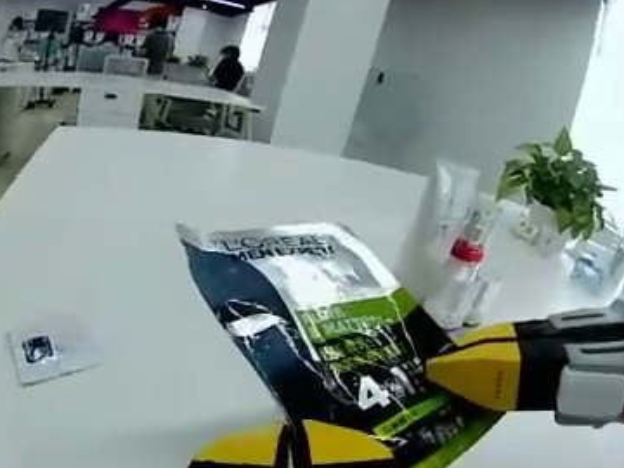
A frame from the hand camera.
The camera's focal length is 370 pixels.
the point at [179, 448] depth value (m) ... 0.181
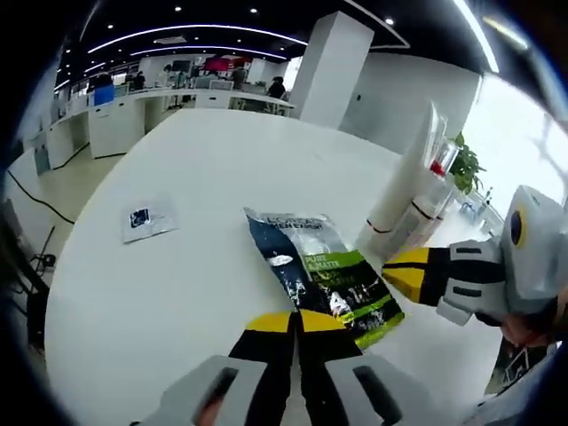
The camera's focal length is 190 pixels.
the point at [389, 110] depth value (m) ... 2.251
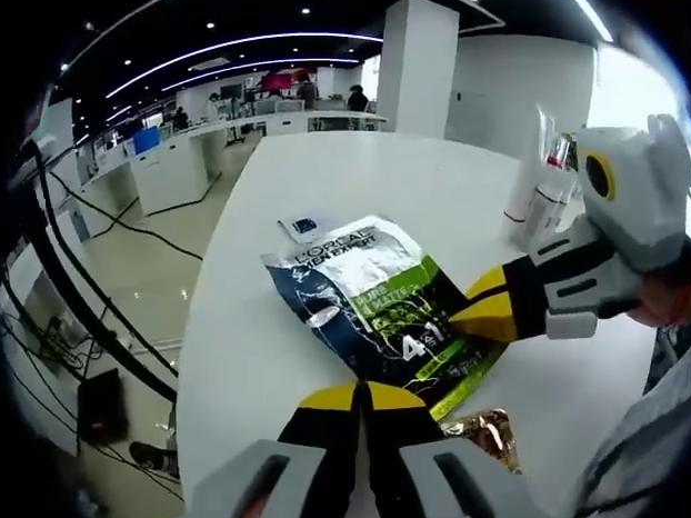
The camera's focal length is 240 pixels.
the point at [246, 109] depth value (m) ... 3.596
